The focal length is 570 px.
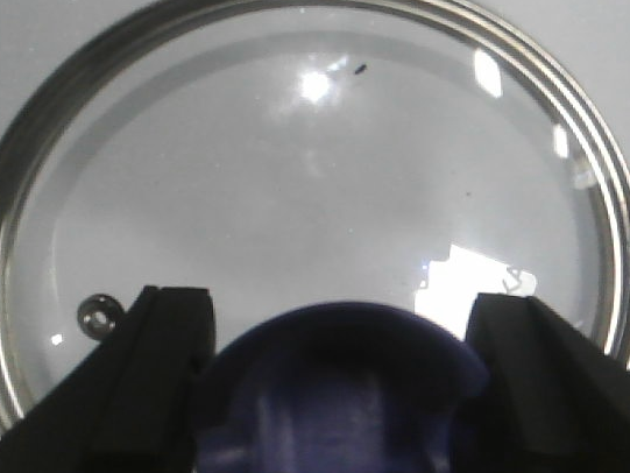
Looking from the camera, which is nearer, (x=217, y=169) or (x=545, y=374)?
(x=545, y=374)

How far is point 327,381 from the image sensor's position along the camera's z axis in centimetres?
9.5

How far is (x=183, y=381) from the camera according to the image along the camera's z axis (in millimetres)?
89

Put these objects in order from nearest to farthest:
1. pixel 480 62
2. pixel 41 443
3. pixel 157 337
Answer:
pixel 41 443 < pixel 157 337 < pixel 480 62

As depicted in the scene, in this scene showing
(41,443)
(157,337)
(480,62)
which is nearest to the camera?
(41,443)

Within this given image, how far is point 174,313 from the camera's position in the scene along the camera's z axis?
3.98 inches

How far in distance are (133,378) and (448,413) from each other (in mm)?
49

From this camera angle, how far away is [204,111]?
0.488 feet

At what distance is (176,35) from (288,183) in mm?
47

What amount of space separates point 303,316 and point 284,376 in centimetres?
1.0

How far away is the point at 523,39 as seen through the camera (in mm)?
142

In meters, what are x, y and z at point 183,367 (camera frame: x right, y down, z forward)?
(-0.020, 0.020, 0.090)

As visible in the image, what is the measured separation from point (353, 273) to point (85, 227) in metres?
0.074

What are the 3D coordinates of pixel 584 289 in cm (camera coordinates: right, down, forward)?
(7.8, 1.5, 16.4)

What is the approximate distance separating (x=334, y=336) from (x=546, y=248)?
92 millimetres

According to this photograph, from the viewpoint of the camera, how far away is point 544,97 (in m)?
0.147

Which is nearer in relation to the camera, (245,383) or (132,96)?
(245,383)

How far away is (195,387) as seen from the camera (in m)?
0.093

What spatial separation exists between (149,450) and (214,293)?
0.089m

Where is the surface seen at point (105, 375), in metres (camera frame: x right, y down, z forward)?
(-0.030, 0.020, 0.085)

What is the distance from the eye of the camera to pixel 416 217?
15.9 cm

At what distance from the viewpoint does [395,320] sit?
9.3 centimetres

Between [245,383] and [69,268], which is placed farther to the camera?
[69,268]
